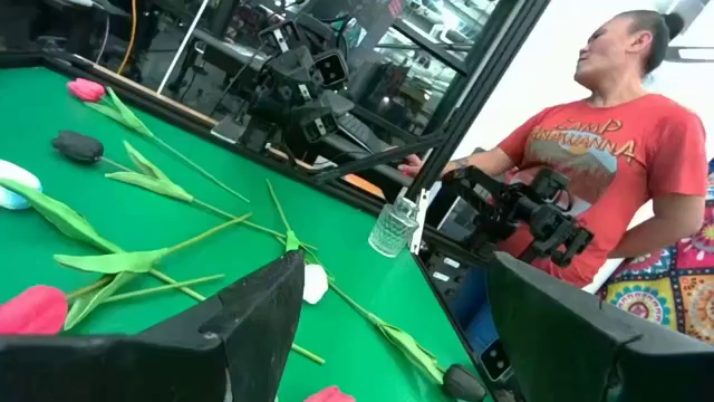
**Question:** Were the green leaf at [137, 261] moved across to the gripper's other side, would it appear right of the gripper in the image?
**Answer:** yes

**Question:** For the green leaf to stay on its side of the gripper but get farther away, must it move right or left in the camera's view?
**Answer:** left

